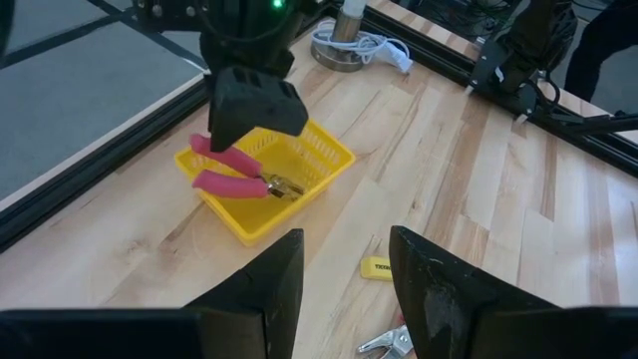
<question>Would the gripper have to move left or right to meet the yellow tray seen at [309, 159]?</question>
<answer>left</answer>
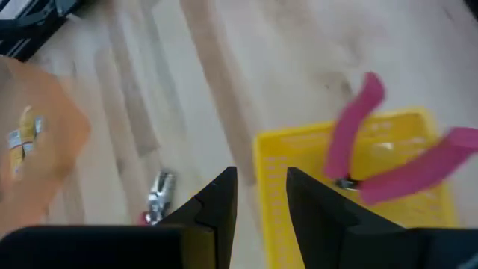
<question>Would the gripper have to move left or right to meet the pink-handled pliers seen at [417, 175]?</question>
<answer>right</answer>
